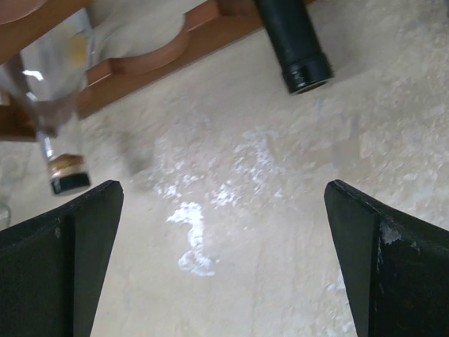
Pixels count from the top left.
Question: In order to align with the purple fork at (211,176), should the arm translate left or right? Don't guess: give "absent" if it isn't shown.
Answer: absent

